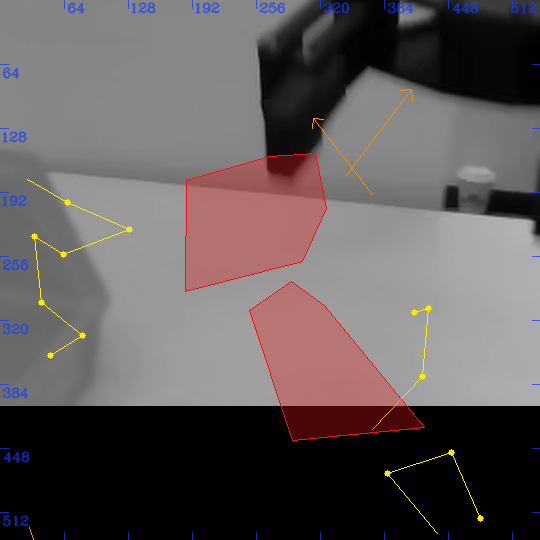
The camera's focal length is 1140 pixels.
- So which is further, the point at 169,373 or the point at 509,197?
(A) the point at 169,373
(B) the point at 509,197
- B
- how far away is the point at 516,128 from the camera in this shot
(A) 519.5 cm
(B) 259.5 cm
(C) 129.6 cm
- B
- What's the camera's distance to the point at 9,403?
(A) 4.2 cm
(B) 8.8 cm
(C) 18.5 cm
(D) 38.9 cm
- D
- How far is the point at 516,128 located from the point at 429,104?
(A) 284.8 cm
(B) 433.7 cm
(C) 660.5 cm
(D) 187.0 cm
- D
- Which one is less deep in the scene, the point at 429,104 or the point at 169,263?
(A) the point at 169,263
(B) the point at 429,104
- A
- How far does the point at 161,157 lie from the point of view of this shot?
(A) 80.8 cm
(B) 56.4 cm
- A
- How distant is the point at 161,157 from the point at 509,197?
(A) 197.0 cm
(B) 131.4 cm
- A
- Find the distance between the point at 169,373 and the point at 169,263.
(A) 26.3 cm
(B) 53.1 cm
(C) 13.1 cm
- C
